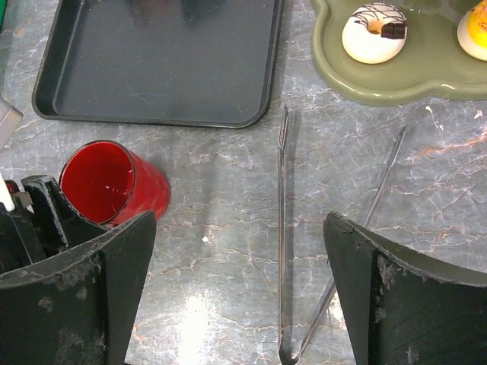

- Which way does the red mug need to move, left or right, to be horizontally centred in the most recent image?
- Right
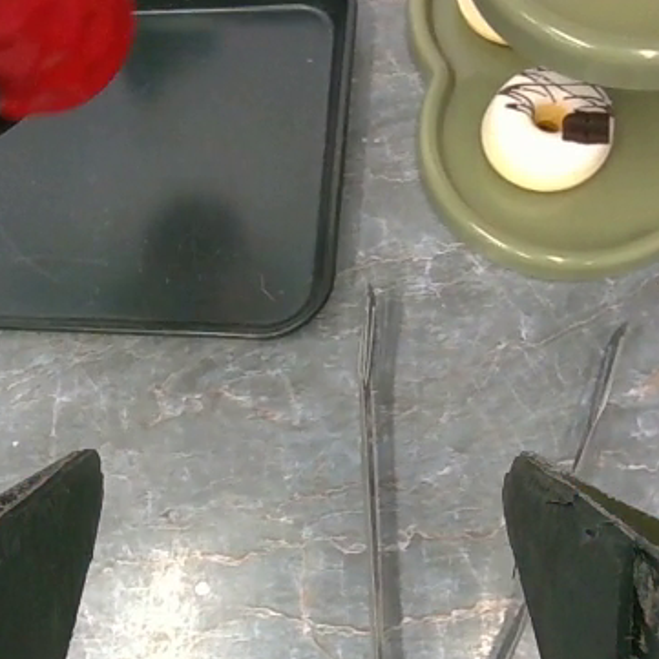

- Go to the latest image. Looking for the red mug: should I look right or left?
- Left
